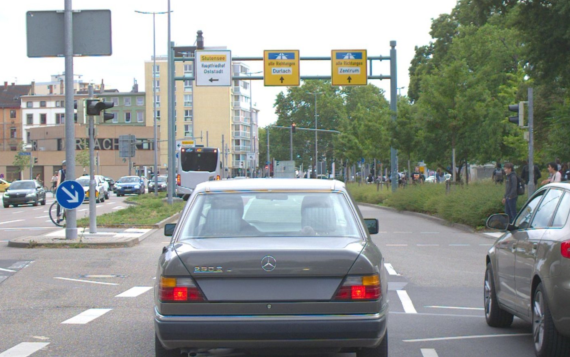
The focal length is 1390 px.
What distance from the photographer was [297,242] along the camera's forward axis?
35.3 ft

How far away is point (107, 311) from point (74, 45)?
14828mm

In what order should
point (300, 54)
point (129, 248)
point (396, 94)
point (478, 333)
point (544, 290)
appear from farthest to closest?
point (396, 94) → point (300, 54) → point (129, 248) → point (478, 333) → point (544, 290)

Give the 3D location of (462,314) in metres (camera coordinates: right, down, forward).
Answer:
(1.88, 1.42, 14.77)

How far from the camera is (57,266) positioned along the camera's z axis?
20884 millimetres

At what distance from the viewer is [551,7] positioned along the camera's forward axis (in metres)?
60.2

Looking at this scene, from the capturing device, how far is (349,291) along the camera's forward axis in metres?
8.94

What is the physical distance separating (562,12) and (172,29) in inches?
768

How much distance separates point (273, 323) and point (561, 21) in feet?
164

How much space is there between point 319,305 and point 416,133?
51.2 m

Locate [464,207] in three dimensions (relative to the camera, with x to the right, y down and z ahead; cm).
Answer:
(505, 80, 3931)

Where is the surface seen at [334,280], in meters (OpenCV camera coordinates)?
(0.31, 0.64, 8.85)

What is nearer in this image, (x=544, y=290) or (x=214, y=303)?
(x=214, y=303)

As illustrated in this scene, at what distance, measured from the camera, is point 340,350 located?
8835 mm

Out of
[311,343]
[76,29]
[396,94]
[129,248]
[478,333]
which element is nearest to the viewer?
[311,343]

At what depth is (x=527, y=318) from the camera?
488 inches

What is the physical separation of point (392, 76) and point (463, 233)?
111ft

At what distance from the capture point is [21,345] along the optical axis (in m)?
11.8

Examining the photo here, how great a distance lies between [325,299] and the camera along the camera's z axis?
8925 mm

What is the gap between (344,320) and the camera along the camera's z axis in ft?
29.2

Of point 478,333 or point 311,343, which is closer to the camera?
point 311,343

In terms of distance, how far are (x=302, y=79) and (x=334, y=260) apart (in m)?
58.2

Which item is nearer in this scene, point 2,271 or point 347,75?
point 2,271
